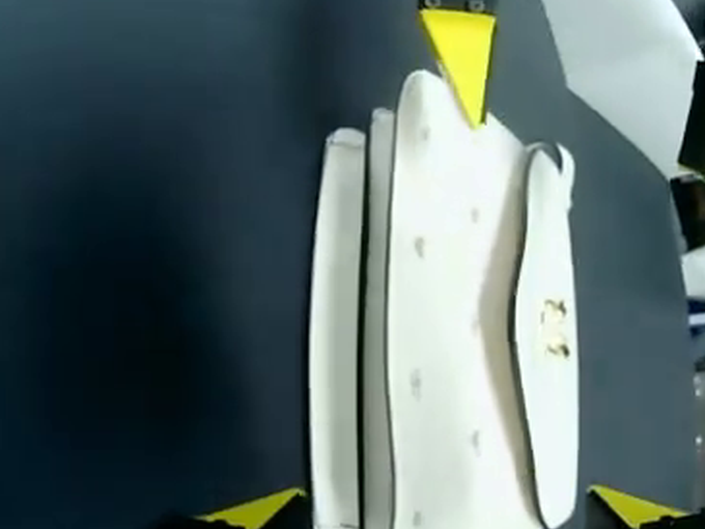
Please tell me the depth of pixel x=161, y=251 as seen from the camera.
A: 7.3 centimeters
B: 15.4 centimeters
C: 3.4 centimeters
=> B
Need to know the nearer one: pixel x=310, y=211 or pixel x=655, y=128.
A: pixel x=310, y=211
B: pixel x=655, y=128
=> A
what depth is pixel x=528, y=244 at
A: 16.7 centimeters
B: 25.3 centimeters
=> A
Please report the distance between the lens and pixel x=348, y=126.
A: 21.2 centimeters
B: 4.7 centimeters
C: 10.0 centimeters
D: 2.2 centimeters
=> A
